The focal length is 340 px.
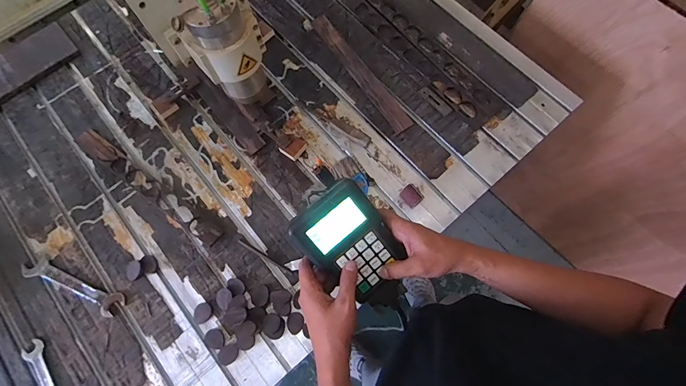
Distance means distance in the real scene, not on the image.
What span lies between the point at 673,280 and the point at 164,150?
165.9cm

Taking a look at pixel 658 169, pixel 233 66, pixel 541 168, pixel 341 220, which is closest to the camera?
pixel 341 220

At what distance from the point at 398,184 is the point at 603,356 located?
49.7cm

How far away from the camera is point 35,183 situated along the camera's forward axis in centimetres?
84.0

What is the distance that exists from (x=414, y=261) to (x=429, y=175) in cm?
42.8

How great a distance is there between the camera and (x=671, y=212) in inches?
41.99

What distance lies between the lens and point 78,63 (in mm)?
949

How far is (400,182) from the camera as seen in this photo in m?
0.81

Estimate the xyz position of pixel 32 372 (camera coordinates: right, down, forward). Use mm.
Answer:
(-643, 373, 708)

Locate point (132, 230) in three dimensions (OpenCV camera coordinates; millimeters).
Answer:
(-490, 88, 794)

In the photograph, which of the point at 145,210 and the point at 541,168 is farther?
the point at 541,168

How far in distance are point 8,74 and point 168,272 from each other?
0.74 metres

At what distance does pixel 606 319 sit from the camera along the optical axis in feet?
1.25

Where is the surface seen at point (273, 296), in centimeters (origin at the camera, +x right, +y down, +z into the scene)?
(-14.9, 22.3, 73.2)

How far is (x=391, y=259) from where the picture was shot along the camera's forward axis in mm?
463

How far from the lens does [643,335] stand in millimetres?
362

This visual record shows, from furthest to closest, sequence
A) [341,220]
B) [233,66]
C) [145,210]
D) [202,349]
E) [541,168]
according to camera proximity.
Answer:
[541,168], [145,210], [202,349], [233,66], [341,220]

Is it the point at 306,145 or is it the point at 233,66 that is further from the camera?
the point at 306,145

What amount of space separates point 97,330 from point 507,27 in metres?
2.01

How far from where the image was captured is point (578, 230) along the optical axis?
1.33 metres

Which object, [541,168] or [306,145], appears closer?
[306,145]

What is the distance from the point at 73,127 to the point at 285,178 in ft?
1.90

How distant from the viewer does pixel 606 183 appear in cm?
115.5
